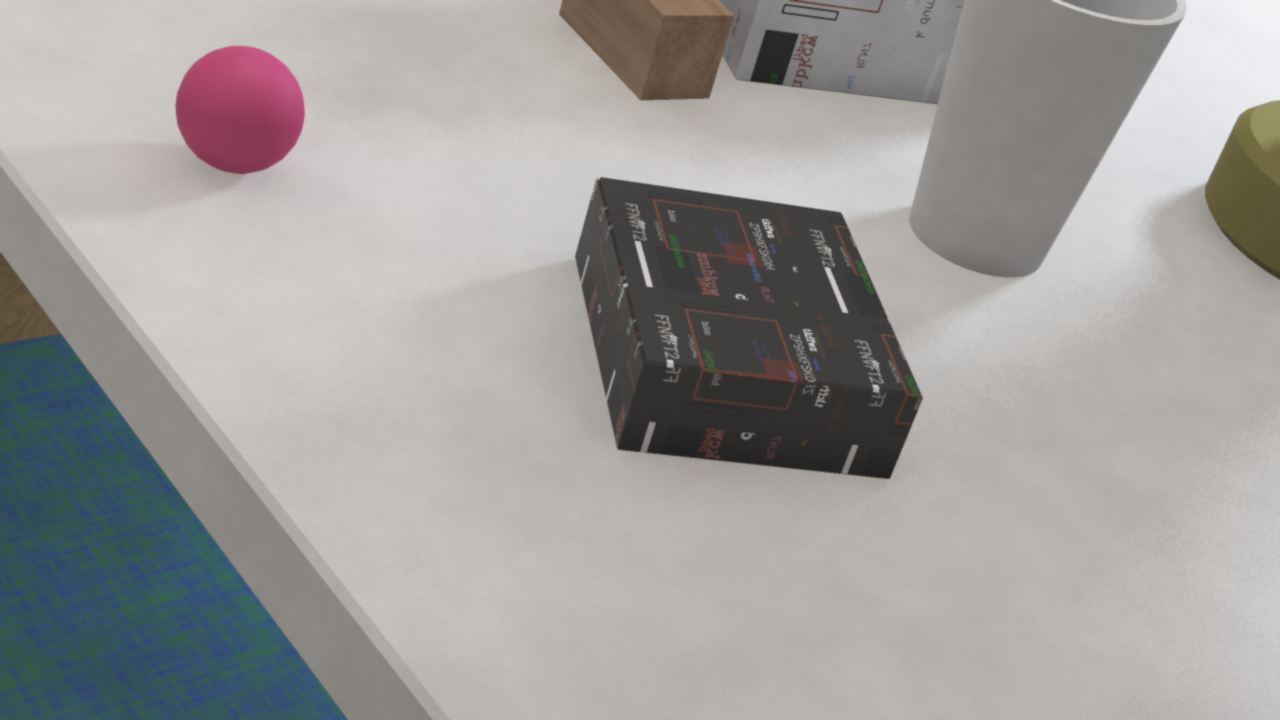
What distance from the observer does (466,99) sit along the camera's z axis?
631 millimetres

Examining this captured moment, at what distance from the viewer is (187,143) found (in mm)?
545

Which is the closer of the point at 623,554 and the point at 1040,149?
the point at 623,554

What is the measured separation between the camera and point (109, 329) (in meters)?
0.49

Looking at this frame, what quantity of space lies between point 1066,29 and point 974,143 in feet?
0.16

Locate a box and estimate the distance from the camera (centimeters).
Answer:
[741, 332], 49.9 centimeters

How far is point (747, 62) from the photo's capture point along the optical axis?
2.268 ft

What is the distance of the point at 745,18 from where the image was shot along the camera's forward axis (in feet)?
2.26

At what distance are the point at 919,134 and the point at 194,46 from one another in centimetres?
25.8

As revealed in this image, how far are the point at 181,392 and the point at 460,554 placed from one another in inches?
3.30

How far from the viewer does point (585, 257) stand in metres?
0.55

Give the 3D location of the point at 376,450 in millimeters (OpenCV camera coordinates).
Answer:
(-64, 22, 468)

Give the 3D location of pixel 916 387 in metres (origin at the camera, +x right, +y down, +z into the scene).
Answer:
(0.072, 0.007, 0.498)

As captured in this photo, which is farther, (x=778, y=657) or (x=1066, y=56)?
(x=1066, y=56)

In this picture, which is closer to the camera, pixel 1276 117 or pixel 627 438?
pixel 627 438

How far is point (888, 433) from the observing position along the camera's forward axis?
50.2 cm

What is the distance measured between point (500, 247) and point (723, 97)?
152mm

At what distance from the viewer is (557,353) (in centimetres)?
52.2
